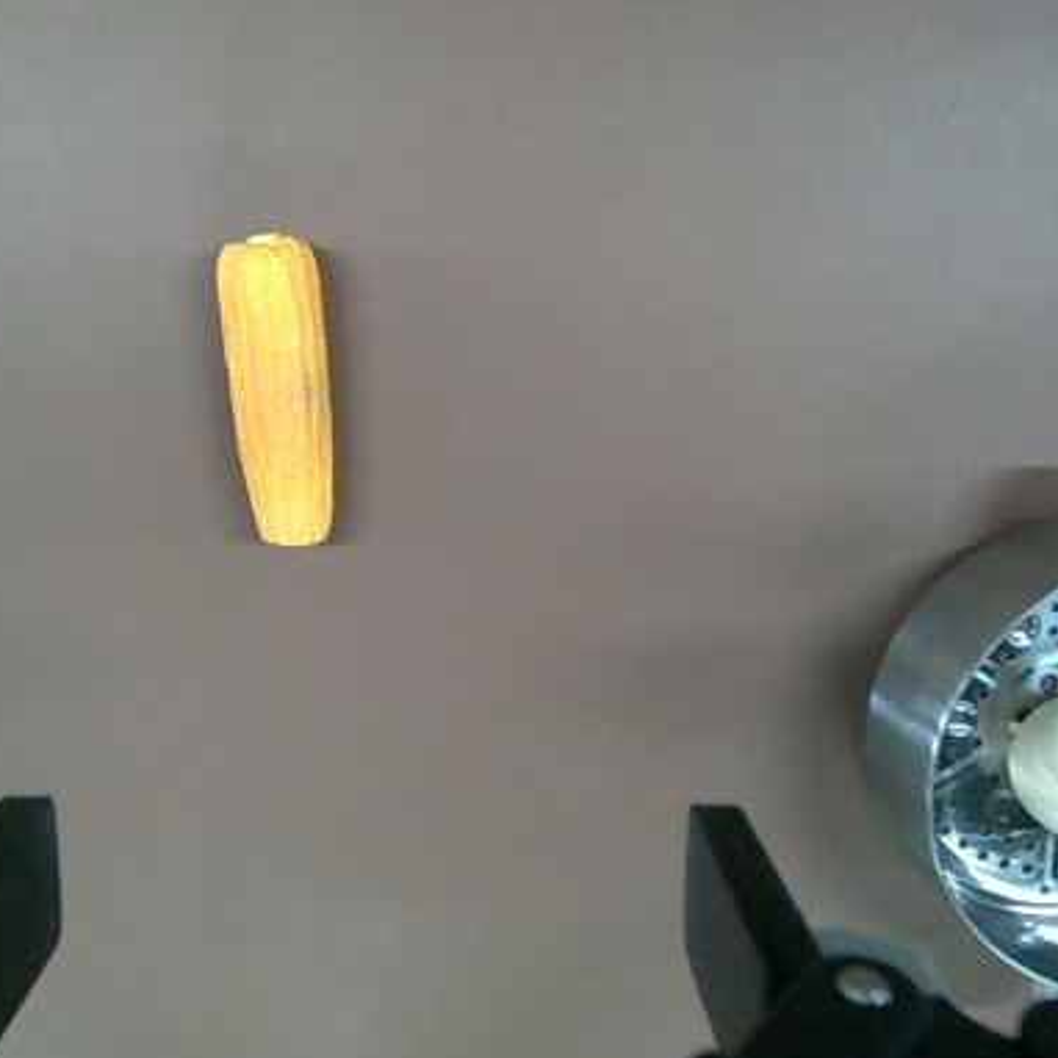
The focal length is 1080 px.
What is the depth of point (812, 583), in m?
0.587
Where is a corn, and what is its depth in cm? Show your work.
Pixel: (270, 283)
Endpoints: (264, 234), (293, 542)
Size in the image = √((293 − 264)² + (542 − 234)²) = 309 px
Real size ≈ 15.3 cm
Distance from the camera = focal length × real size / size in the image = 1080 × 15.3 / 309 = 53.5 cm
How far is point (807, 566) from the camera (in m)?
0.585
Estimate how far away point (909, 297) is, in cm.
56.4
